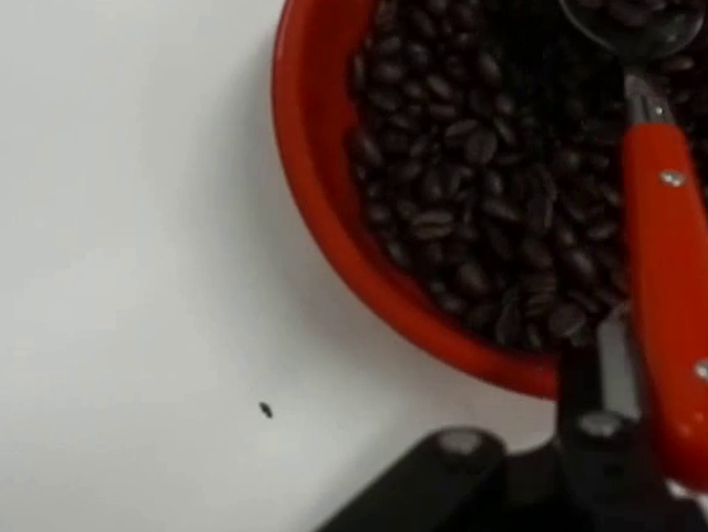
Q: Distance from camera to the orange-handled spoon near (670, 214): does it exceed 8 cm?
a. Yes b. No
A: a.
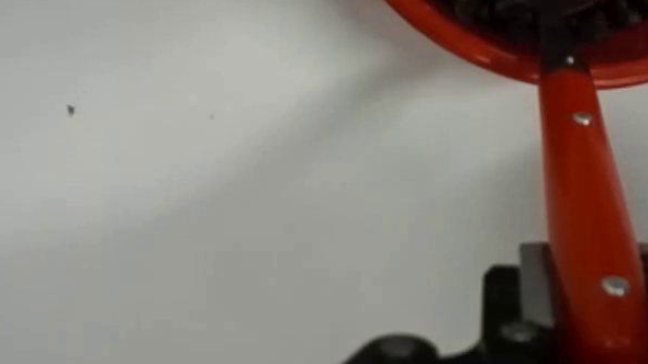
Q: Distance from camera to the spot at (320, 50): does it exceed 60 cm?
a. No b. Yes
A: a.
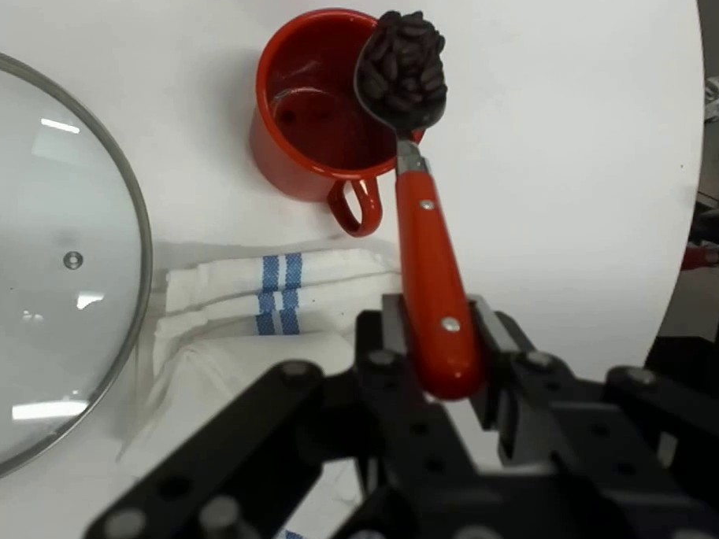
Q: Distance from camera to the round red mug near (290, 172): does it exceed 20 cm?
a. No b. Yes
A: b.
